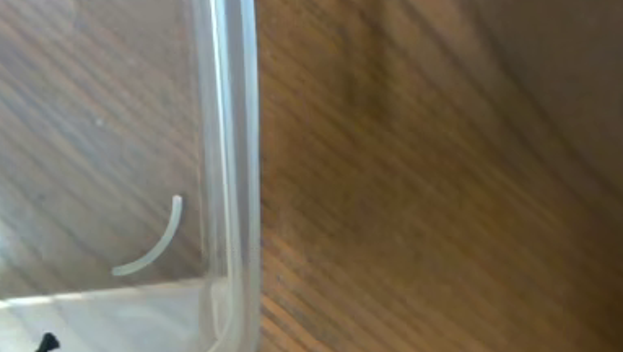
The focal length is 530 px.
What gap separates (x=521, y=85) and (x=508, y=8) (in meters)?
0.031

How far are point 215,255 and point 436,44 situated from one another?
120 mm

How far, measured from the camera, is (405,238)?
0.214m

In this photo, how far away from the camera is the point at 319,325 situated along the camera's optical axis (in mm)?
206

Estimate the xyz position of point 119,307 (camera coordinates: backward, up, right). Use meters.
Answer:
(-0.193, -0.050, -0.074)

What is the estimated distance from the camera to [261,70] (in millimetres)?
208

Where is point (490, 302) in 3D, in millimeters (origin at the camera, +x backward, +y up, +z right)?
(-219, -51, 71)

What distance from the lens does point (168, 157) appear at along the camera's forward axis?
0.200 m

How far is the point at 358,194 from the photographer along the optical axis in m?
0.212

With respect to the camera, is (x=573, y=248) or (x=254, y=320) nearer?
(x=254, y=320)

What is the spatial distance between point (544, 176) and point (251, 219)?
0.119 metres

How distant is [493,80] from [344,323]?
4.47 inches

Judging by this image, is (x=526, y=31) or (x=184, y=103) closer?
(x=184, y=103)

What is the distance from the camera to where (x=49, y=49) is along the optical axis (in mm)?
194

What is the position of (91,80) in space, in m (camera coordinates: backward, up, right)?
(-0.196, 0.036, -0.084)

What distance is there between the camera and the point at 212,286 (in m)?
0.200

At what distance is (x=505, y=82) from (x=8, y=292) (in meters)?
0.211

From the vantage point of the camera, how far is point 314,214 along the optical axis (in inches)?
8.20

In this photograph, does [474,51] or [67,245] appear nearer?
[67,245]

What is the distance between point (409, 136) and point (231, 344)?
108 mm

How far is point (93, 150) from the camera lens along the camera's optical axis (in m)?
0.195
